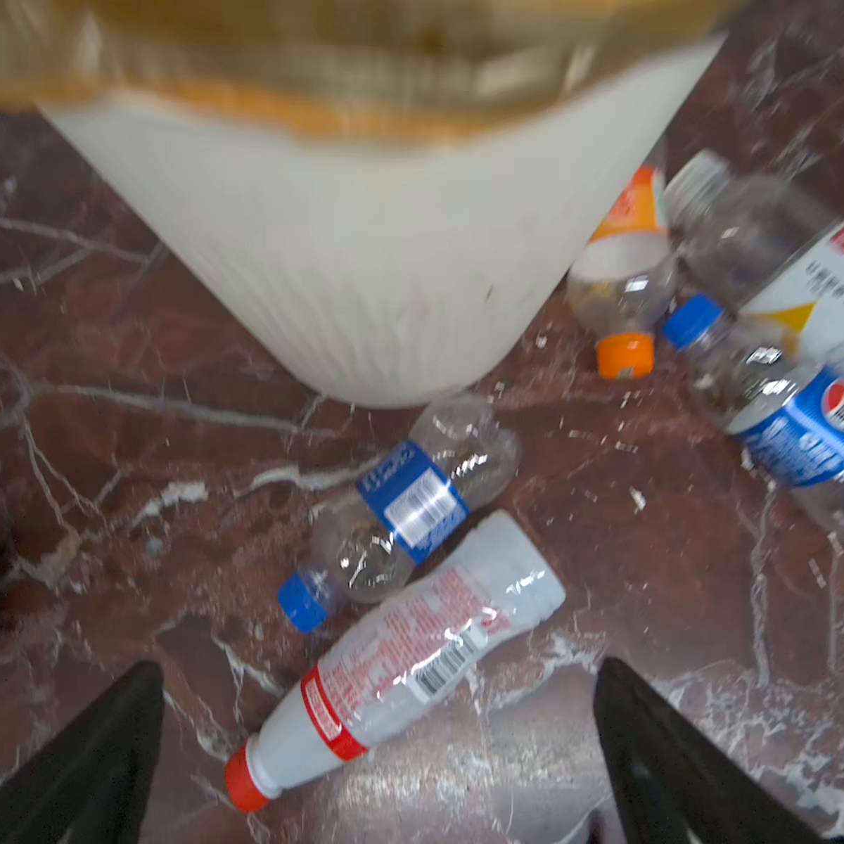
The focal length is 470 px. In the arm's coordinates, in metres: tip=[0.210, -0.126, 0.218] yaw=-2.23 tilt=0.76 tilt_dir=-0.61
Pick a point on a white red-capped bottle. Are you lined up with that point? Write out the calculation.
White red-capped bottle: at (406, 649)
Going straight down, the gripper lands at: (390, 612)
Error right in the picture ~ 0.008 m
Error up in the picture ~ -0.015 m
Picture right, in the arm's axes = (cos(yaw), sin(yaw)) = (cos(-2.23), sin(-2.23)) = (-0.612, -0.790)
Picture up, in the arm's axes = (-sin(yaw), cos(yaw)) = (0.790, -0.612)
Move = error right * picture right + error up * picture up = 0.008 * (-0.612, -0.790) + (-0.015) * (0.790, -0.612) = (-0.017, 0.003) m
Target = tip + move = (0.210, -0.126) + (-0.017, 0.003) = (0.193, -0.123) m
Distance to move = sqrt((-0.017)**2 + 0.003**2) = 0.017 m
Lined up (within 0.02 m)? 0.017 < 0.02, so yes
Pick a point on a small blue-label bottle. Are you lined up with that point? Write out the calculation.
Small blue-label bottle: at (406, 503)
Going straight down, the gripper lands at: (390, 612)
Error right in the picture ~ 0.009 m
Error up in the picture ~ 0.052 m
Picture right, in the arm's axes = (cos(yaw), sin(yaw)) = (cos(-2.23), sin(-2.23)) = (-0.612, -0.790)
Picture up, in the arm's axes = (-sin(yaw), cos(yaw)) = (0.790, -0.612)
Move = error right * picture right + error up * picture up = 0.009 * (-0.612, -0.790) + 0.052 * (0.790, -0.612) = (0.036, -0.039) m
Target = tip + move = (0.210, -0.126) + (0.036, -0.039) = (0.246, -0.165) m
Distance to move = sqrt(0.036**2 + (-0.039)**2) = 0.053 m
Lined up (within 0.02 m)? 0.053 >= 0.02, so no
